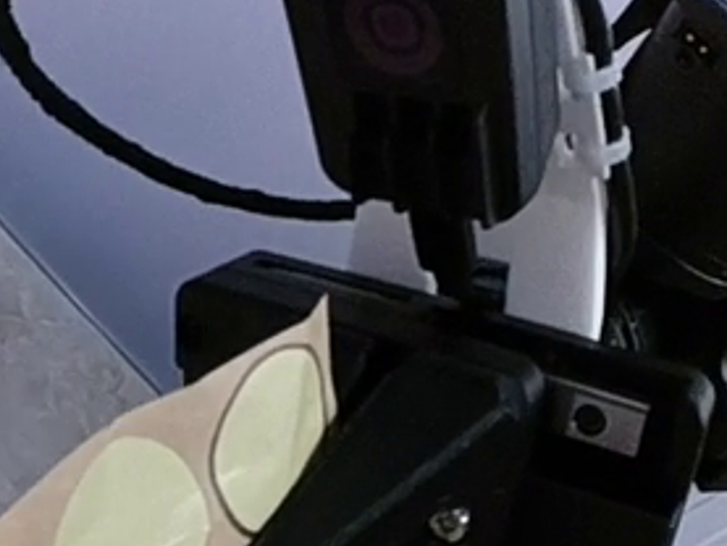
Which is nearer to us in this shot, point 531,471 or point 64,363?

point 531,471

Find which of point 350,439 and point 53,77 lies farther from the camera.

point 53,77

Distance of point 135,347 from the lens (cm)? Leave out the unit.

69.7

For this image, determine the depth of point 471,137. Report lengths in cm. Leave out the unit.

12.9

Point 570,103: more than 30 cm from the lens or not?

no

